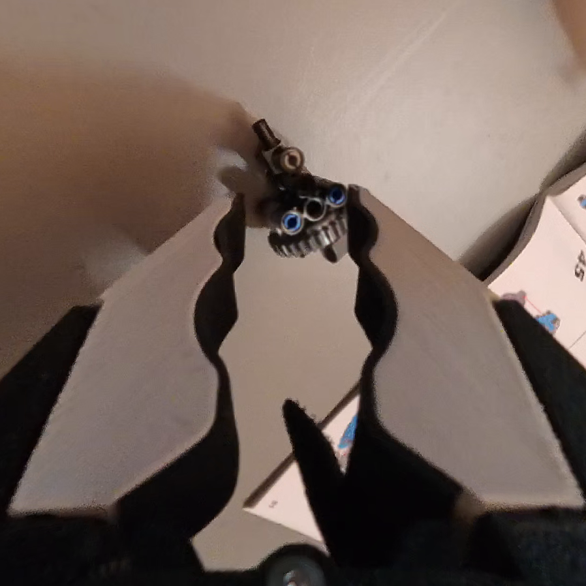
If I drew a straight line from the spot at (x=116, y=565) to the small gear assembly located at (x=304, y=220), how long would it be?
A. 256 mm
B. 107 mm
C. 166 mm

B. 107 mm

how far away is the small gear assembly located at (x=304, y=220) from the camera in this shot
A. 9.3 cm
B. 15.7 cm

B. 15.7 cm

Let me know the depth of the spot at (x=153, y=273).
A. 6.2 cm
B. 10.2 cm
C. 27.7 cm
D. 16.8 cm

B. 10.2 cm

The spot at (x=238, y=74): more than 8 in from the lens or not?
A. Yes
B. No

B. No

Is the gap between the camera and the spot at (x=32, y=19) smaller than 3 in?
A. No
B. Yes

A. No

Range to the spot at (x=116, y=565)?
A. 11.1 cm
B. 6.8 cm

B. 6.8 cm

